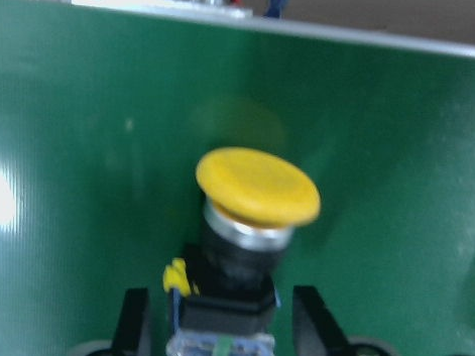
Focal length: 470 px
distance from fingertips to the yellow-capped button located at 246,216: 4 cm
